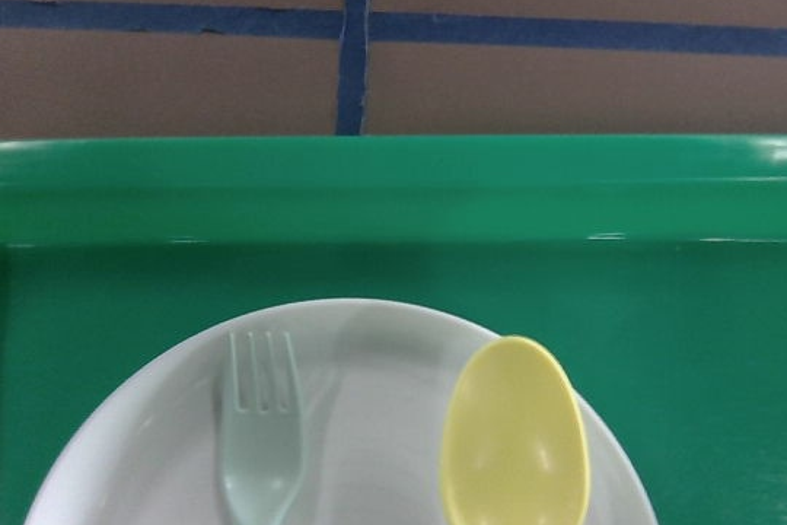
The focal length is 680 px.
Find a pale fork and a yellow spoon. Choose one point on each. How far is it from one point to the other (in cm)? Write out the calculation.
Pale fork: pixel (260, 401), depth: about 19.3 cm
Yellow spoon: pixel (513, 448), depth: about 15.5 cm
Offset across the image: about 7.0 cm
Depth offset = 19.3 - 15.5 = 3.8 cm
Total distance = sqrt(offset across the image^2 + depth offset^2) = sqrt(7.0^2 + 3.8^2) = 8.0 cm
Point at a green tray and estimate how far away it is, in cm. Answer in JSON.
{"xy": [726, 290], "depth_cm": 21.0}
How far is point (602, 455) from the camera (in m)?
0.193
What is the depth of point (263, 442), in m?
0.193
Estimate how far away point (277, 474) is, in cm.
19.3
